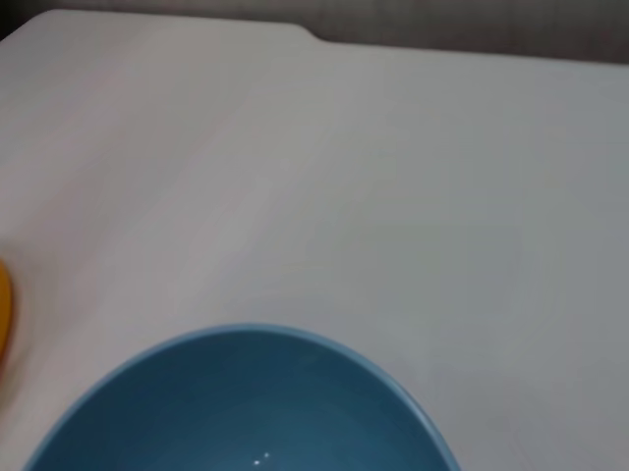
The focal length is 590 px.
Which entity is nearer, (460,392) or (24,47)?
(460,392)

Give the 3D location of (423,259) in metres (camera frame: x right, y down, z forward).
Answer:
(0.059, 0.013, 0.343)

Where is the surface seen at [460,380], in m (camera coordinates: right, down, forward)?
(0.067, 0.069, 0.286)

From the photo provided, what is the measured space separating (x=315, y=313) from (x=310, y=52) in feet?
0.986

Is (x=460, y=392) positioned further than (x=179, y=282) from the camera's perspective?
No

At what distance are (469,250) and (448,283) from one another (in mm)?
26

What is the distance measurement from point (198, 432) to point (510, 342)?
154mm

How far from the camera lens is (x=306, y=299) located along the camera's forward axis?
1.124ft

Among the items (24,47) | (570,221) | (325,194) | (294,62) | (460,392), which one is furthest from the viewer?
(24,47)

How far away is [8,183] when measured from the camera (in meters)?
0.512

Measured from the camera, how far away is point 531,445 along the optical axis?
258 mm

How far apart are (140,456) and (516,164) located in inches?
10.83

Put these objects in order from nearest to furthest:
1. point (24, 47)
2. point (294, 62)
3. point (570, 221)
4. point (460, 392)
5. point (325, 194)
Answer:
point (460, 392), point (570, 221), point (325, 194), point (294, 62), point (24, 47)

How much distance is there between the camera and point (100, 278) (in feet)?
1.302

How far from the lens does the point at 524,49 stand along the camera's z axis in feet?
1.600

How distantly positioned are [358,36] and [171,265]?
305 mm

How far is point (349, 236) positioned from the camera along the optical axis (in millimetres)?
370

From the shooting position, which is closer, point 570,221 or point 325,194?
point 570,221

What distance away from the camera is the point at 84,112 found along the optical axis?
1.870ft

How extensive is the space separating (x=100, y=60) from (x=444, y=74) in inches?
15.03

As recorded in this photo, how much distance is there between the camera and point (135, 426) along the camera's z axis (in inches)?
9.86

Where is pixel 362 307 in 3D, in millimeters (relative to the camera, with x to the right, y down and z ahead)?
(23, 39, 329)

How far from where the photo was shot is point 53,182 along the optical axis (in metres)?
0.495
